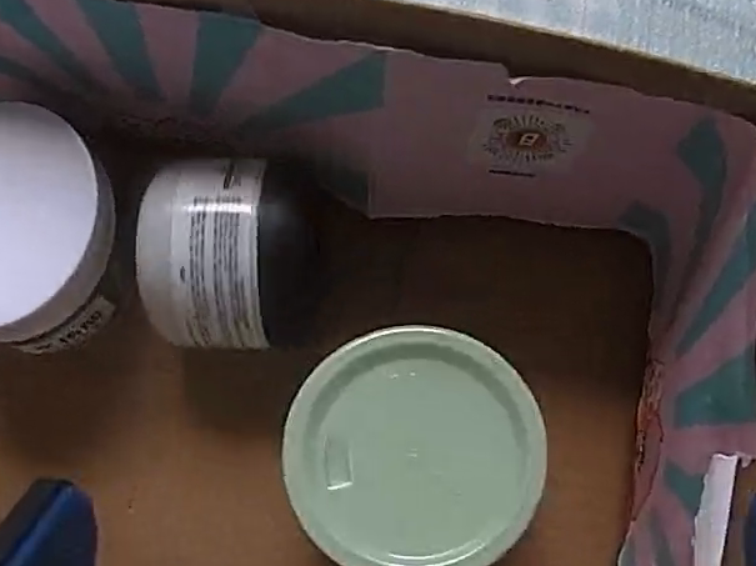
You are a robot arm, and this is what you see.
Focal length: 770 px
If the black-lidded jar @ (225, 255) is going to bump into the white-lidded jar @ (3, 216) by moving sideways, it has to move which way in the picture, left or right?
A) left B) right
A
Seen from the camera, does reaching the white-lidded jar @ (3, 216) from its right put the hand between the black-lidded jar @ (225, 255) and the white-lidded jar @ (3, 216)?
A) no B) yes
B
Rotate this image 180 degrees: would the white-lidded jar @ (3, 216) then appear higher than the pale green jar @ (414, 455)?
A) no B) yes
A
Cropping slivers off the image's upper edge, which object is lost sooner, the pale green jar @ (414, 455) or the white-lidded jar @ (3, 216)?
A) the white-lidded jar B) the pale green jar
A
